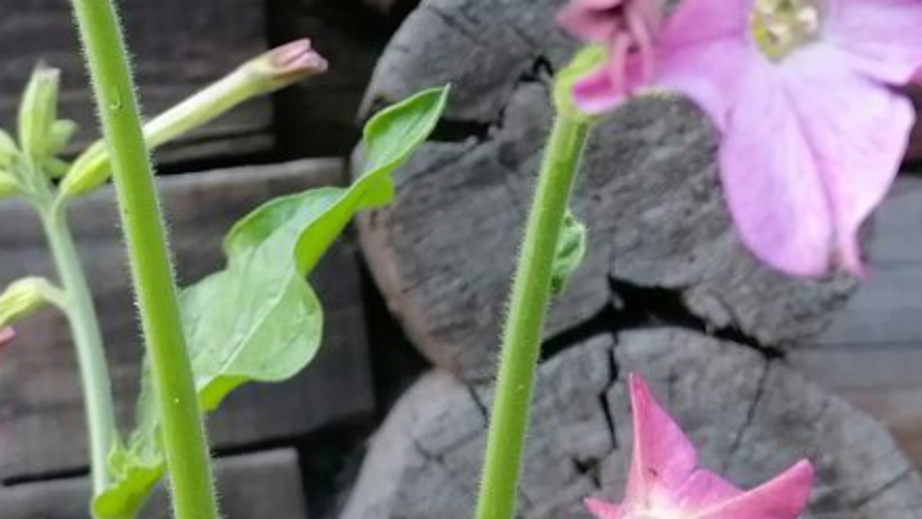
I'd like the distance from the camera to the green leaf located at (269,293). 16.6 in
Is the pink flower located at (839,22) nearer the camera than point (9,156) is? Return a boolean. true
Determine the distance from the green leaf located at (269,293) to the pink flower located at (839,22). 5.1 in
